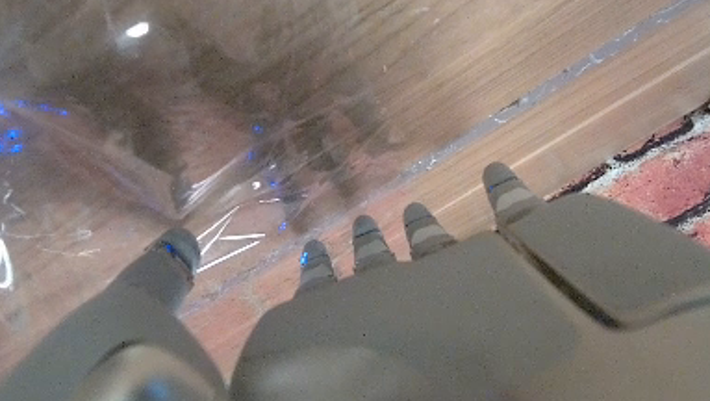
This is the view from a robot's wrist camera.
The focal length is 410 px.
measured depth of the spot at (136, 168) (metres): 0.109
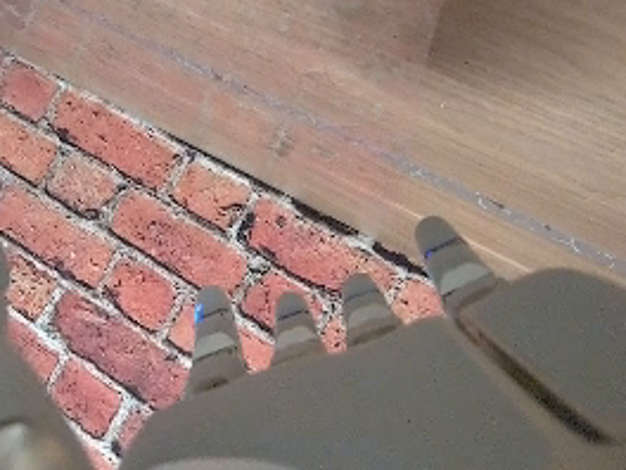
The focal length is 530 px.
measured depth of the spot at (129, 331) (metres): 0.606
